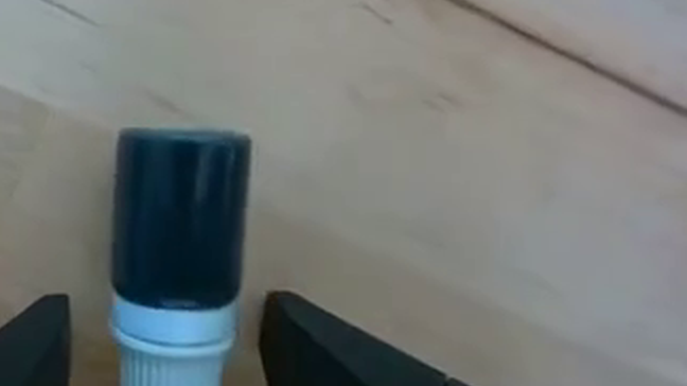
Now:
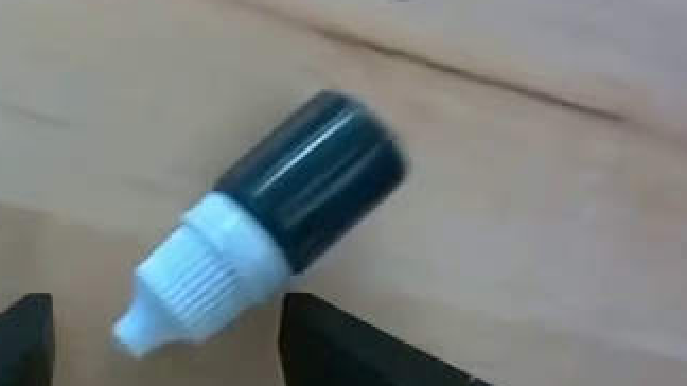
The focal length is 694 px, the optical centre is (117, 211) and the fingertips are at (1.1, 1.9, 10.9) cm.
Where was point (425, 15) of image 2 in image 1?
out of view
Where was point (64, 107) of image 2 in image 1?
[90, 0]
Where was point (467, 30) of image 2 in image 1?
out of view
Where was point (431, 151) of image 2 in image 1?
[482, 124]
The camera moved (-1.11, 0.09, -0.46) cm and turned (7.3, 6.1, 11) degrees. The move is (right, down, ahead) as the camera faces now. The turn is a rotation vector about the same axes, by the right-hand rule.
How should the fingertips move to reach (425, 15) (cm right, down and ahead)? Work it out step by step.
Same point in image 1: out of view, so can't triangulate
Estimated depth ≈ 11.5 cm
Right of the camera = (x - centre x) · depth / focal length = (425 - 117) · 11.5 / 694 = 5.1 cm
Down from the camera = (y - centre y) · depth / focal length = (15 - 211) · 11.5 / 694 = -3.2 cm
Offset = (right, down, depth) - fingertips = (5.1, -3.2, 11.5) - (1.1, 1.9, 10.9) = (4.0, -5.1, 0.6) cm
Would closing now pinch that exact spot? no
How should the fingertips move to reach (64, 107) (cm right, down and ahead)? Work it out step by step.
Same point in image 1: (90, 0)
Lens distortion: small
Without the rotation = (90, 0) rotated by (-7.3, -6.1, -11) degrees = (-13, 107)
Shift in x = -13 - 64 = -77 px
Pixels from centre = -13 - 117 = -130 px
Depth = (focal length · move right - pixels from centre · move ahead) / shift = (694 · (-1.11) - (-130) · (-0.46)) / (-77) = (-770.34 - 59.8) / (-77) = -830.14 / (-77) = 10.8 cm
Right of the camera = (x - centre x) · depth / focal length = (64 - 117) · 10.8 / 694 = -0.8 cm
Down from the camera = (y - centre y) · depth / focal length = (107 - 211) · 10.8 / 694 = -1.6 cm
Offset = (right, down, depth) - fingertips = (-0.8, -1.6, 10.8) - (1.1, 1.9, 10.9) = (-1.9, -3.5, -0.1) cm
Would closing now pinch that exact spot? no
